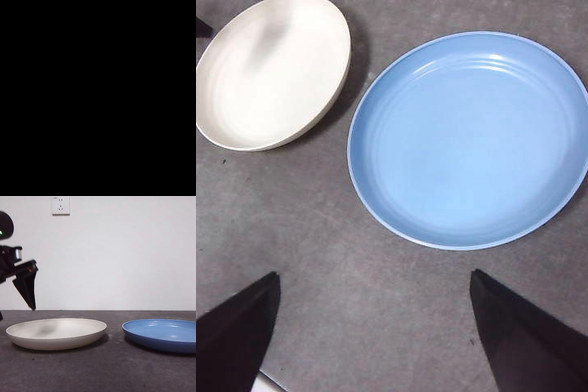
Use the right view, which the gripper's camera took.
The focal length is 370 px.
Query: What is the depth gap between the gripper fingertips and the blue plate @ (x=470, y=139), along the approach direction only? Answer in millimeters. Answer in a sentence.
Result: The approach depth from the fingertips to the blue plate @ (x=470, y=139) is about 217 mm.
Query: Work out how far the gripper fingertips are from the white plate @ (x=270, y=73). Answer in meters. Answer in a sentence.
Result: The distance from the fingertips to the white plate @ (x=270, y=73) is 0.372 m.
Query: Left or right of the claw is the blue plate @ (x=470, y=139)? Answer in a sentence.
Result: Horizontally, the blue plate @ (x=470, y=139) is offset from the gripper to the right.
